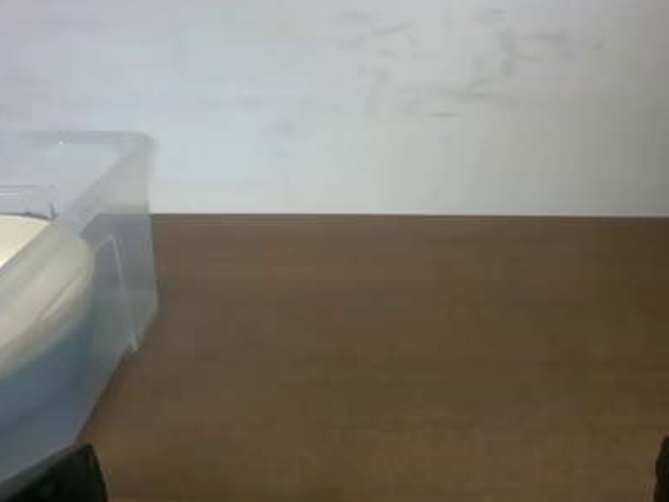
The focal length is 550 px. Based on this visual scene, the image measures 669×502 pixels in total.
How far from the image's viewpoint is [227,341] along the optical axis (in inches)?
16.56

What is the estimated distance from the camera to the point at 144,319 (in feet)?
1.429

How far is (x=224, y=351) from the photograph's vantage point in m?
0.410

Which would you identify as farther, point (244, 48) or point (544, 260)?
point (244, 48)

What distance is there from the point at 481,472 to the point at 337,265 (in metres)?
0.259

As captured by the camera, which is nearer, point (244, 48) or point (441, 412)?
point (441, 412)

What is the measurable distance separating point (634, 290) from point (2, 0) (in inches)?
25.78

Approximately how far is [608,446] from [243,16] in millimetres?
489

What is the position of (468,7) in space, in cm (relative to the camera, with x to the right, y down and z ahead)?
(13.0, -23.5, 53.2)

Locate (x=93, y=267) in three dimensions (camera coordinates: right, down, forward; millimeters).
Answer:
(-142, 10, 332)

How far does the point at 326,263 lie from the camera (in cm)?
52.6

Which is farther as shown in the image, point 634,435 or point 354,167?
point 354,167

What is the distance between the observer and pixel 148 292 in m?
0.440

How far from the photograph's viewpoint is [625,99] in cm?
55.9

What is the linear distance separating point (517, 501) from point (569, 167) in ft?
1.365

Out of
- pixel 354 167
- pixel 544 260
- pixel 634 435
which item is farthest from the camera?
pixel 354 167

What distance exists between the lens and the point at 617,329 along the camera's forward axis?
419 mm

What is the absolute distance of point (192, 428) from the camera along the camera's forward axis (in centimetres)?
34.1

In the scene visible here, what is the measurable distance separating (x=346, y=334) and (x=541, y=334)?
15.1 centimetres

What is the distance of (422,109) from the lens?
578mm

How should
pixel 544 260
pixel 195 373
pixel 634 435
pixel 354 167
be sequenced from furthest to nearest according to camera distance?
pixel 354 167 > pixel 544 260 > pixel 195 373 > pixel 634 435

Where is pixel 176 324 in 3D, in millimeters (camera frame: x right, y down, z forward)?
(-124, 59, 441)

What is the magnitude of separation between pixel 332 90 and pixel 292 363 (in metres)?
0.307
